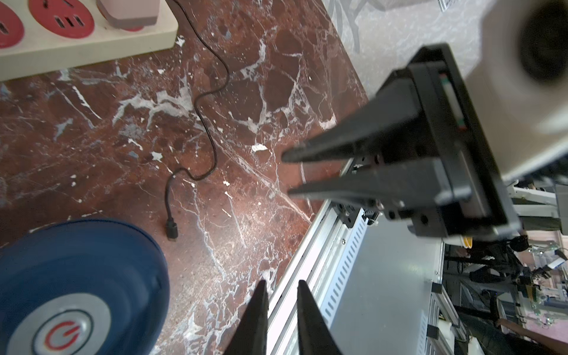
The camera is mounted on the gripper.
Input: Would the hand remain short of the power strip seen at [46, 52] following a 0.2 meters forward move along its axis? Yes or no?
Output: No
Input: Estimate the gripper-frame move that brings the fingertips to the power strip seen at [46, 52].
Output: Left: 0.186 meters, up: 0.099 meters, forward: 0.119 meters
